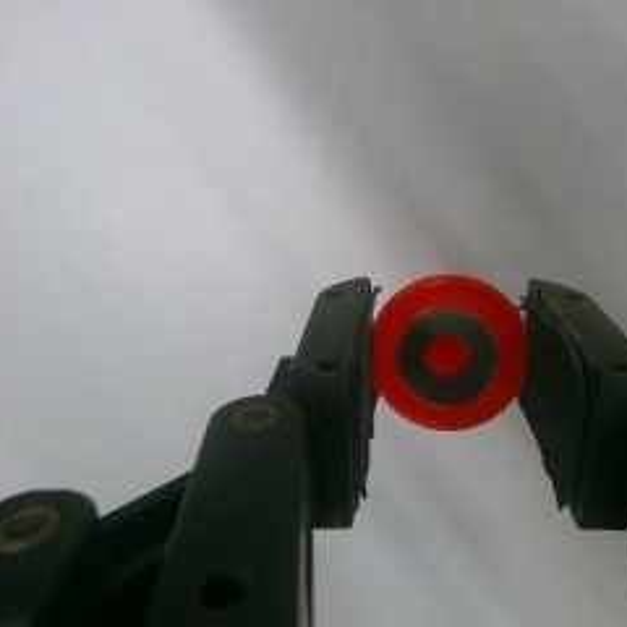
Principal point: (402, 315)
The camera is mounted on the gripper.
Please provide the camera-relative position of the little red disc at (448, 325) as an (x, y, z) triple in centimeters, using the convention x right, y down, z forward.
[0.7, 0.2, 8.9]
